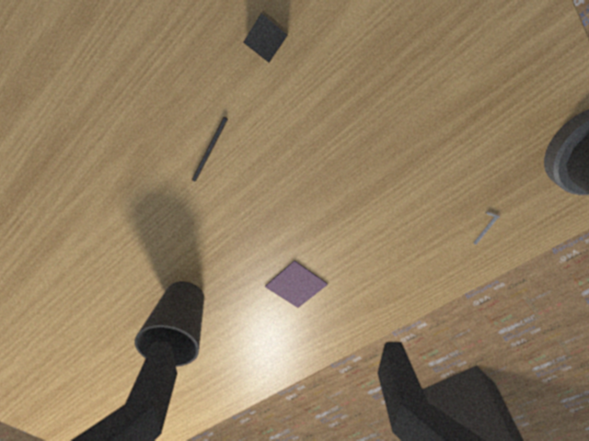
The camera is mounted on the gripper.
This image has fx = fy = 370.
I'm aiming for the spot at pixel 265,104: left or right from here? Return JSON. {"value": "left"}
How far does the hand need to go straight ahead to be even with the tile @ 295,284? Report lengths in centimeters. No need to be exact. Return JSON. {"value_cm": 27}
gripper has to go right for the cup? Return JSON. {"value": false}
Robot, how far forward along the gripper's axis is the cup from your fingertips? Report lengths in centimeters. No need to be exact. Return JSON. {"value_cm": 22}
Which of the hex key and the cube @ 266,37 is closer to the fingertips of the robot arm? Return JSON. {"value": "cube"}
Tell me which way, left or right, the TCP should go for the tile @ 295,284. Return JSON. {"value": "right"}
Sideways distance, fingertips to the driver bit? Report lengths in centimeters. No need to be exact. Return JSON. Positive means right. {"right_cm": -7}
Where is the spot at pixel 209,319 left-right relative to the gripper fingers, and how far? Report lengths in centimeters. No need to be exact. Return JSON. Positive means right. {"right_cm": -10}
